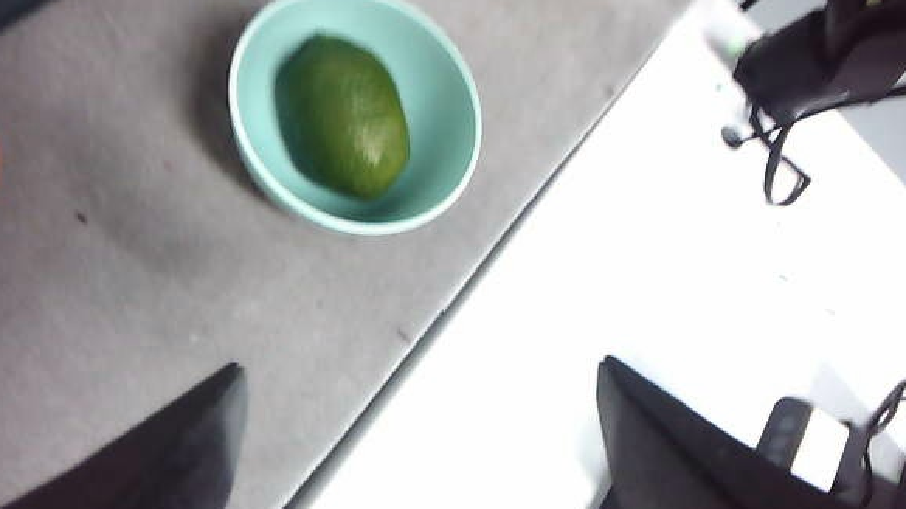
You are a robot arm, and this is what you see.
In the image, to point at the bowl @ column 428, row 69, up or down for the end effector? Use a full sentence.
In the wrist camera frame, the gripper points at the bowl @ column 428, row 69 by going up.

What distance is the bowl @ column 428, row 69 from the camera at? Use a full sentence.
The bowl @ column 428, row 69 lies at roughly 36.2 centimeters from the camera.

